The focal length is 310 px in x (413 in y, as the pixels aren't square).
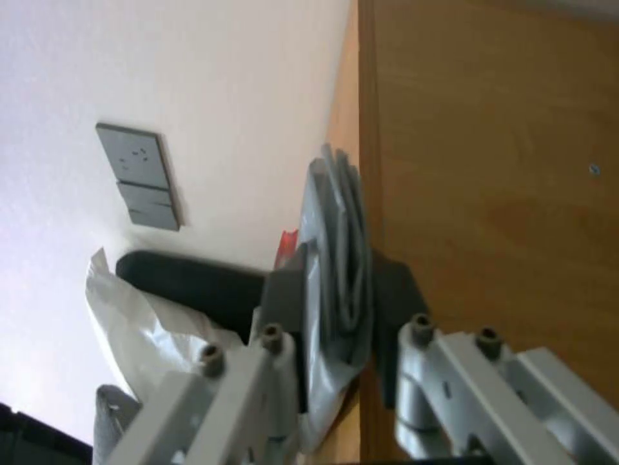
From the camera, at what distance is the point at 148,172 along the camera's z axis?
0.500m

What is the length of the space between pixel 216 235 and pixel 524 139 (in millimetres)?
509

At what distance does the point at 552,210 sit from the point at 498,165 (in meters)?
0.035

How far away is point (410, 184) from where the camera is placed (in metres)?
0.175

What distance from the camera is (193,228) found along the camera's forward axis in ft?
1.949

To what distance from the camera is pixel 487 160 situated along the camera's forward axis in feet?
0.633

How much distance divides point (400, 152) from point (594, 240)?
0.383 ft

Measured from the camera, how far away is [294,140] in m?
0.439

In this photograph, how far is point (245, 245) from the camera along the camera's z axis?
0.616 metres

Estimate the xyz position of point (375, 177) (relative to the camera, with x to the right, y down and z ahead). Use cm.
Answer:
(3.6, -2.3, 17.2)

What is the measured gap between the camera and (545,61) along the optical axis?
0.837 feet

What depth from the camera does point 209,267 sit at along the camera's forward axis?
0.665 metres

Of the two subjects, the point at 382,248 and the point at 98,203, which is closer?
the point at 382,248

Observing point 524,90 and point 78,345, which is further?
point 78,345

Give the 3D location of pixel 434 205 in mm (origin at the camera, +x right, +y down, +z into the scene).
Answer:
(68, -12, 171)

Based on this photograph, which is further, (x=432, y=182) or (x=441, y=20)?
(x=441, y=20)

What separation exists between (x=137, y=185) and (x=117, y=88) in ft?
0.474

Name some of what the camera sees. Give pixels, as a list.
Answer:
- folded grey layers (342, 258)
